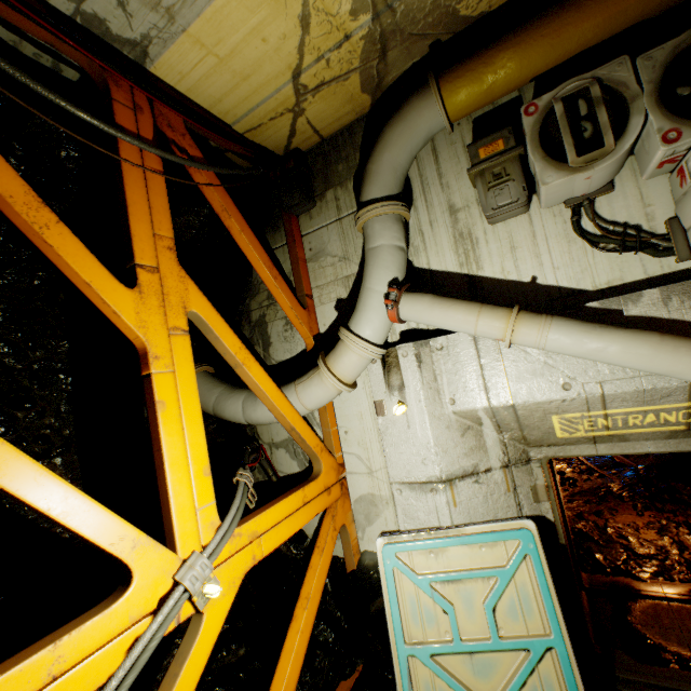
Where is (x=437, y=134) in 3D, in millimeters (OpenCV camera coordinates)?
(1113, -2544, 4164)

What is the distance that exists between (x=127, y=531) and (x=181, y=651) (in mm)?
1105

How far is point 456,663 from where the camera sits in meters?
3.25

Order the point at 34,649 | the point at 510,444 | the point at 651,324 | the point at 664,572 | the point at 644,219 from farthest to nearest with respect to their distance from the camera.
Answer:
the point at 664,572
the point at 510,444
the point at 644,219
the point at 651,324
the point at 34,649

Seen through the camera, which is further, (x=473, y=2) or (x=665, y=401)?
(x=473, y=2)

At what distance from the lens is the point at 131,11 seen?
9.53 ft

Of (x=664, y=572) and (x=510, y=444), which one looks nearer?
(x=510, y=444)

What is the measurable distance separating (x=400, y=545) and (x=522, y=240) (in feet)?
11.4

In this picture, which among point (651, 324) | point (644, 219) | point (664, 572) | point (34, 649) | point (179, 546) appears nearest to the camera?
point (34, 649)

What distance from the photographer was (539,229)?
3.66 m

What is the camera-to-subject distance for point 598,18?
289cm

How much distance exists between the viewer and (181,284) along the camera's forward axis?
127 inches

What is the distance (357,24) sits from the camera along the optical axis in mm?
3383

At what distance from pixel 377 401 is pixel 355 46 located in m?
3.84

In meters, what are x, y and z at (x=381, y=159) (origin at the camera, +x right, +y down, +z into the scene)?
(0.40, -2.05, 3.81)

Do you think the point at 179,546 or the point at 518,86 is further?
the point at 518,86

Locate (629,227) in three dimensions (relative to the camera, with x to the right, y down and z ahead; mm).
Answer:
(2673, -1111, 3246)

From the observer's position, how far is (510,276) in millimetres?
3805

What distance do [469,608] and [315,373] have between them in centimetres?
282

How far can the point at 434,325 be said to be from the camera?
12.2 ft

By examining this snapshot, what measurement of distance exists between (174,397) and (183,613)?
1.64 metres

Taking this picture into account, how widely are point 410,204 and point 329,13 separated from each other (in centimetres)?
199

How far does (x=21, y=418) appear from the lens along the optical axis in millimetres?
3314
